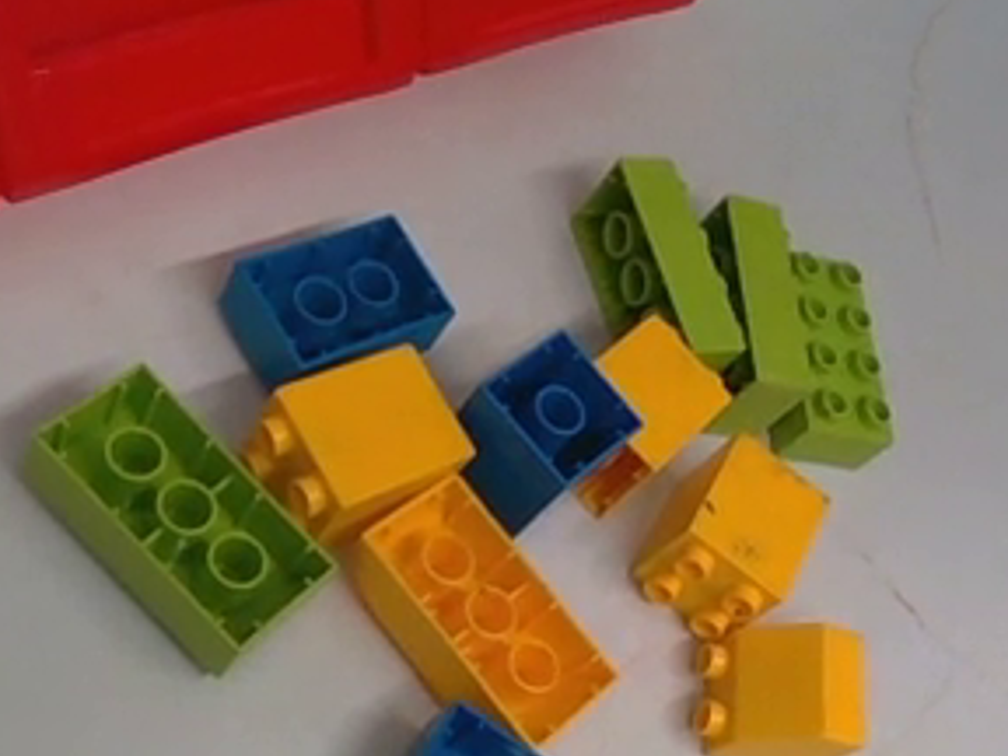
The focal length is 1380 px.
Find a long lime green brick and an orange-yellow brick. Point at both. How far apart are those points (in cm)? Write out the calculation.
Long lime green brick: pixel (131, 474), depth: about 30.4 cm
Orange-yellow brick: pixel (442, 579), depth: about 32.1 cm
Difference across the image: about 7.1 cm
Depth difference = 32.1 - 30.4 = 1.7 cm
Distance = sqrt(difference across the image^2 + depth difference^2) = sqrt(7.1^2 + 1.7^2) = 7.3 cm
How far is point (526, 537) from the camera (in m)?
0.362
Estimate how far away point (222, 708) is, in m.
0.307
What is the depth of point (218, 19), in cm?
32.3
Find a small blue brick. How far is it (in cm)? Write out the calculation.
Location: (316, 302)
Edges: (231, 331), (433, 275)
Apparent size = sqrt((433 - 231)^2 + (331 - 275)^2) = 210 px
Actual size: about 5.4 cm
Depth = focal length * actual size / apparent size = 1380 * 5.4 / 210 = 35.5 cm
